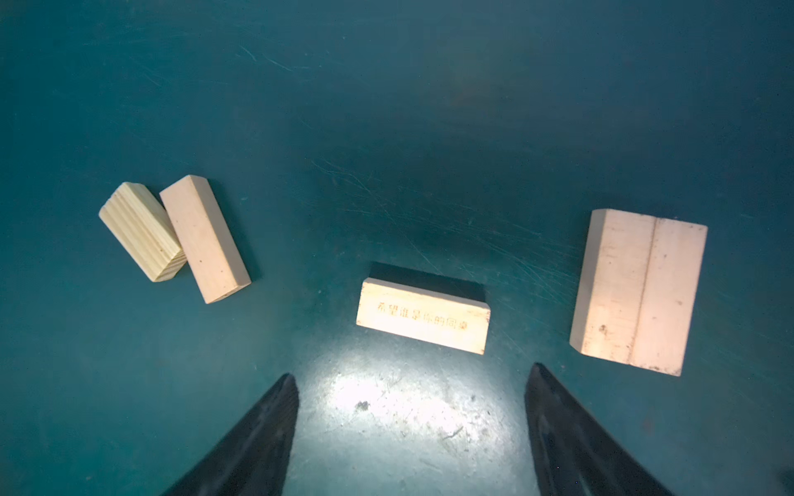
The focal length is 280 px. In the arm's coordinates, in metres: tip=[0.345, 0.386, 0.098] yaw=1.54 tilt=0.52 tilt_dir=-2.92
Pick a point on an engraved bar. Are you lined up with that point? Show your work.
Engraved bar: pixel (423, 319)
Where the gripper would land: (412, 326)
Gap right in the picture ≈ 0.007 m
Gap up in the picture ≈ 0.004 m
Picture right, in the arm's axes = (cos(yaw), sin(yaw)) = (cos(1.54), sin(1.54)) = (0.031, 1.000)
Picture up, in the arm's axes = (-sin(yaw), cos(yaw)) = (-1.000, 0.031)
Move = gap right × picture right + gap up × picture up = 0.007 × (0.031, 1.000) + 0.004 × (-1.000, 0.031) = (-0.004, 0.007) m
New position = tip + move = (0.345, 0.386) + (-0.004, 0.007) = (0.341, 0.393) m
Distance to move = √((-0.004)² + 0.007²) = 0.008 m
Lined up (within 0.02 m)? 0.008 < 0.02, so yes
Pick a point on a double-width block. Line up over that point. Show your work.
Double-width block: pixel (638, 292)
Where the gripper would land: (412, 326)
Gap right in the picture ≈ 0.119 m
Gap up in the picture ≈ 0.021 m
Picture right, in the arm's axes = (cos(yaw), sin(yaw)) = (cos(1.54), sin(1.54)) = (0.031, 1.000)
Picture up, in the arm's axes = (-sin(yaw), cos(yaw)) = (-1.000, 0.031)
Move = gap right × picture right + gap up × picture up = 0.119 × (0.031, 1.000) + 0.021 × (-1.000, 0.031) = (-0.017, 0.120) m
New position = tip + move = (0.345, 0.386) + (-0.017, 0.120) = (0.328, 0.506) m
Distance to move = √((-0.017)² + 0.120²) = 0.121 m
Lined up already (within 0.02 m)? 0.121 ≥ 0.02, so no
